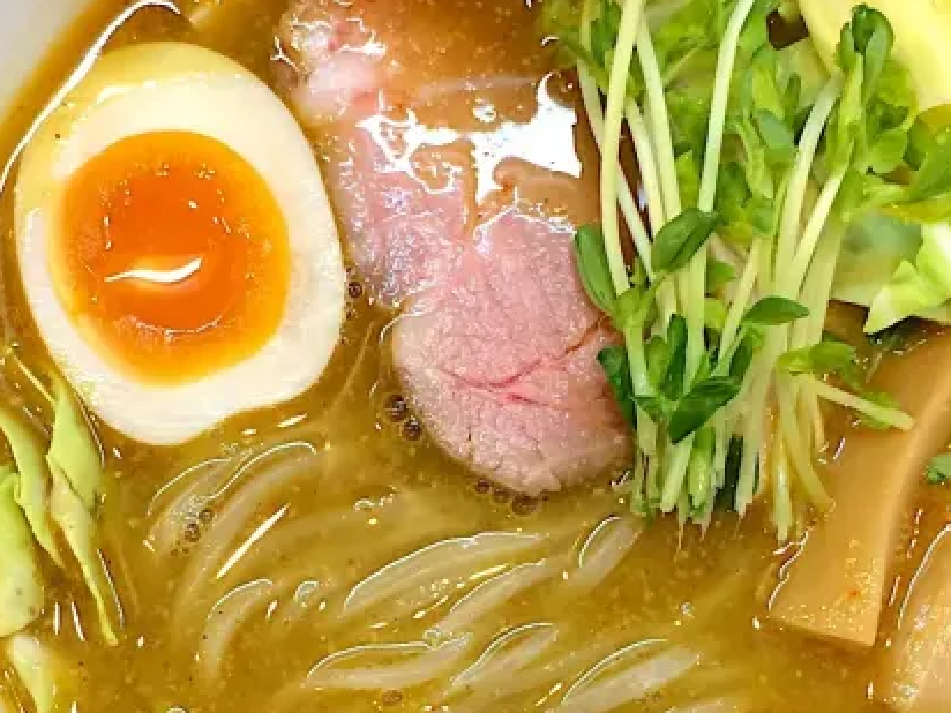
From the image, the width of the orange egg yolk is estimated at 1.3 inches.
The real width of the egg white is roughly 1.8 inches.
The soft-boiled egg half has a width of 1.8 inches.
A straight line from the orange egg yolk near (171,254) to the curry ramen broth near (490,649) would be 2.9 inches long.
The distance between the lens and the pink pork slice is 13.3 inches.
